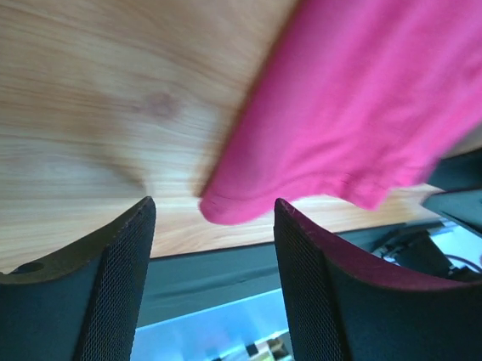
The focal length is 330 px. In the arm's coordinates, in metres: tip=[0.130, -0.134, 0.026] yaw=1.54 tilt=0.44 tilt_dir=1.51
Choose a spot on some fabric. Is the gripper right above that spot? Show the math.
Fabric: pixel (369, 85)
Spot straight below the gripper: (198, 178)
Offset right in the picture ≈ 0.081 m
Offset up in the picture ≈ 0.036 m
Picture right, in the arm's axes = (cos(yaw), sin(yaw)) = (cos(1.54), sin(1.54)) = (0.031, 1.000)
Picture up, in the arm's axes = (-sin(yaw), cos(yaw)) = (-1.000, 0.031)
Move = offset right * picture right + offset up * picture up = 0.081 * (0.031, 1.000) + 0.036 * (-1.000, 0.031) = (-0.033, 0.082) m
Target = tip + move = (0.130, -0.134) + (-0.033, 0.082) = (0.097, -0.052) m
Distance to move = sqrt((-0.033)^2 + 0.082^2) = 0.088 m
Lined up (within 0.02 m)? 0.088 >= 0.02, so no
